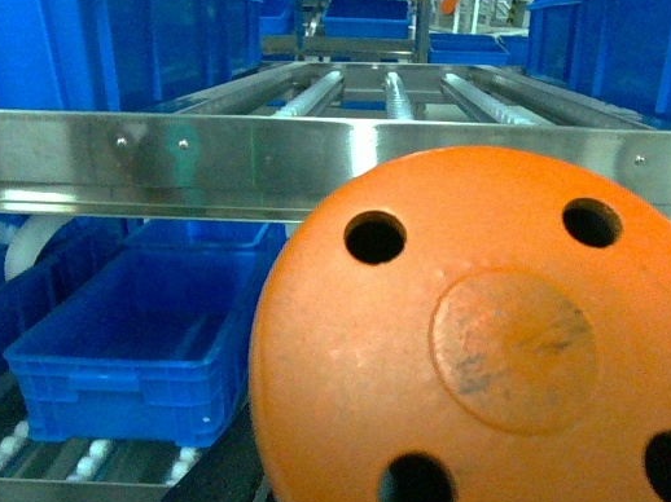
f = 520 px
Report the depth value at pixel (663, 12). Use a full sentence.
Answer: The z-distance from the camera to pixel (663, 12) is 54.6 centimetres.
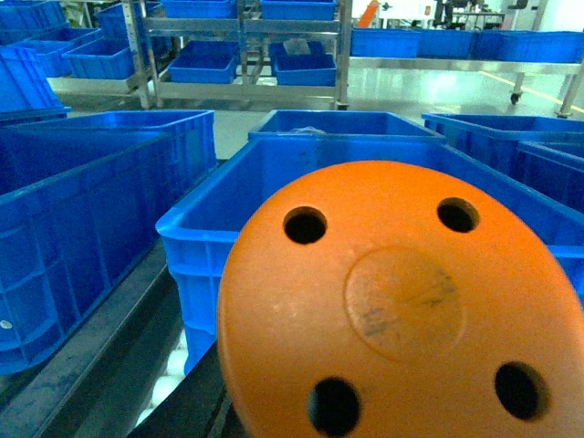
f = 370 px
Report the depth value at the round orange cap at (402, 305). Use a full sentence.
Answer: The z-distance from the camera to the round orange cap at (402, 305) is 6.8 centimetres.
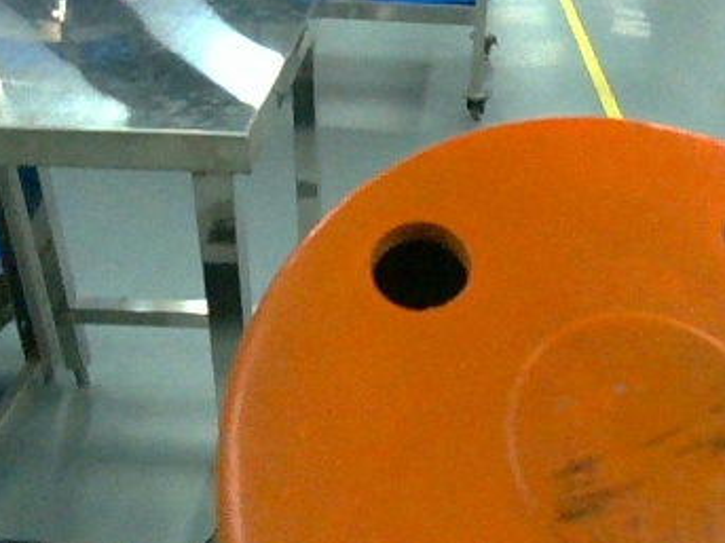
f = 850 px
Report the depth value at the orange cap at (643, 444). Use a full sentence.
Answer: The z-distance from the camera to the orange cap at (643, 444) is 6.9 centimetres.
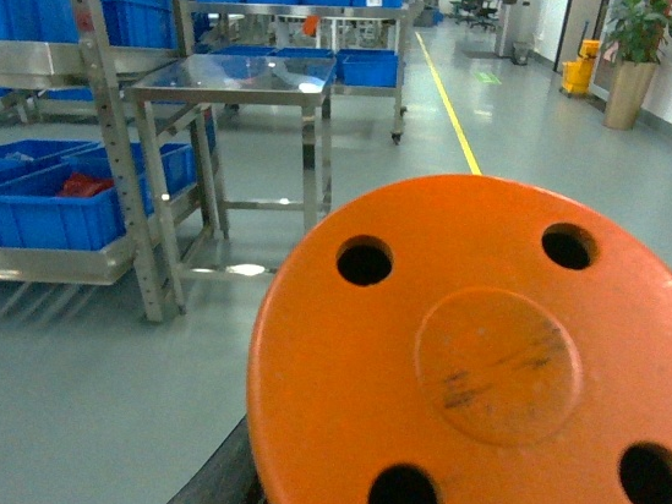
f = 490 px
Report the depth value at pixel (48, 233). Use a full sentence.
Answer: The z-distance from the camera to pixel (48, 233) is 144.1 centimetres.
